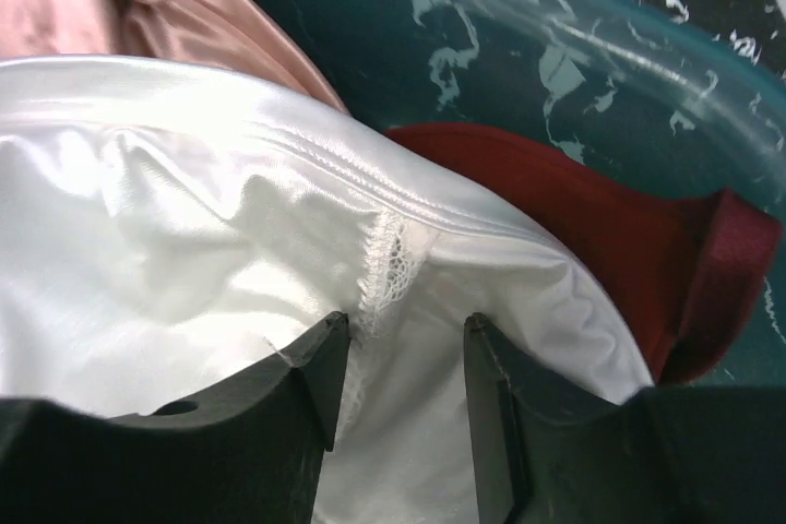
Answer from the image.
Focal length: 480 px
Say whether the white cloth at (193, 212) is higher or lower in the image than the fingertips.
higher
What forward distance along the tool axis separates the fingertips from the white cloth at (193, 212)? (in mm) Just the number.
18
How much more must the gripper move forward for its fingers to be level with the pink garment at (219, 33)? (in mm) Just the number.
76
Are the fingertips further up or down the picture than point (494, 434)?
up
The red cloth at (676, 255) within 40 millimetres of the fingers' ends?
nope
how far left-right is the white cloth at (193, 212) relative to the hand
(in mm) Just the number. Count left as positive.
+60
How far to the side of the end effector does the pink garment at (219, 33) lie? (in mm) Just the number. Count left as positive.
+59
